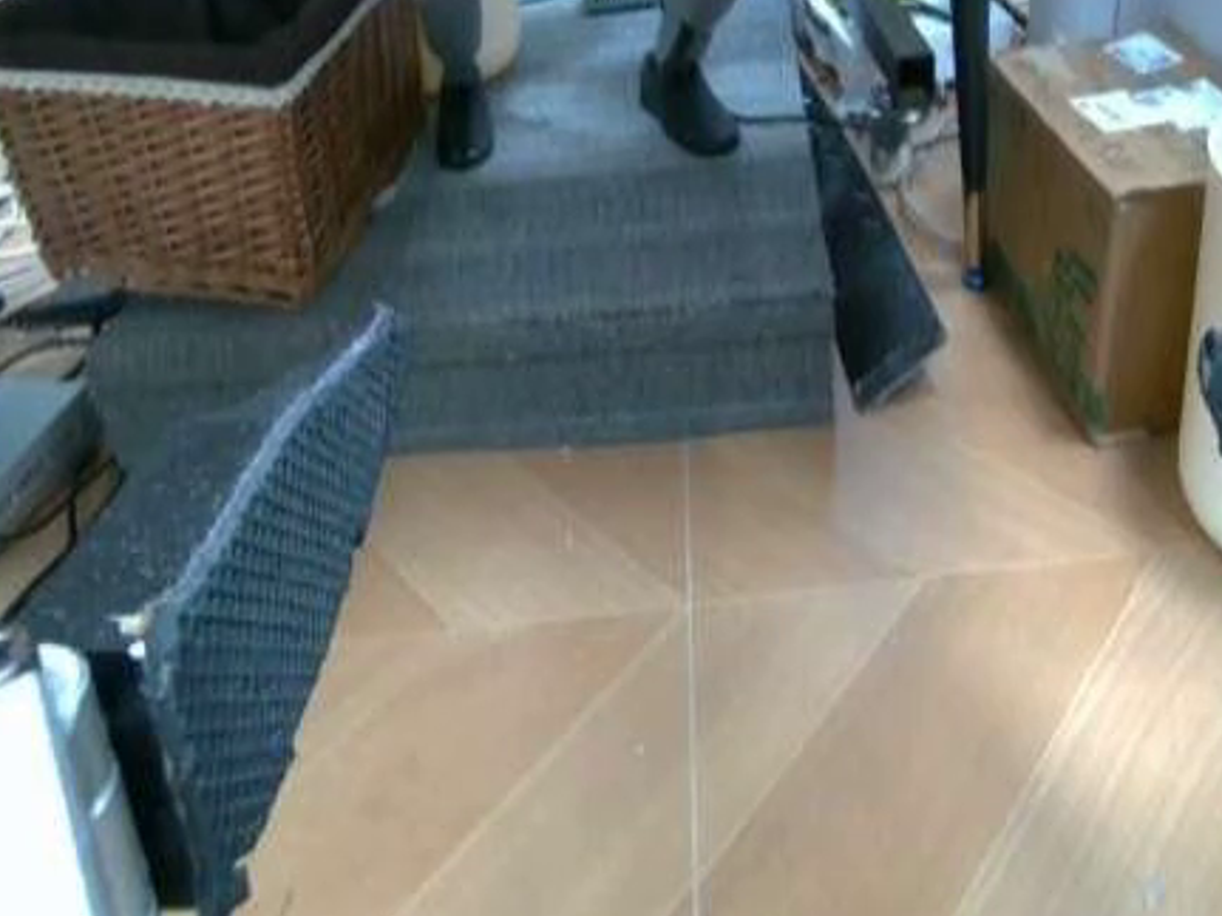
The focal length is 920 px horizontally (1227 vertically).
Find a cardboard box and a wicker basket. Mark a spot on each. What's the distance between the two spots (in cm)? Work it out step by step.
Cardboard box: pixel (1092, 199), depth ≈ 83.2 cm
Wicker basket: pixel (160, 182), depth ≈ 92.7 cm
Difference across the image ≈ 90.3 cm
Depth difference = 92.7 - 83.2 = 9.5 cm
Distance = √(difference across the image² + depth difference²) = √(90.3² + 9.5²) = 90.8 cm
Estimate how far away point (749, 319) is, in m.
0.911
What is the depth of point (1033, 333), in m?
0.984
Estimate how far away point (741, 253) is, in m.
0.968
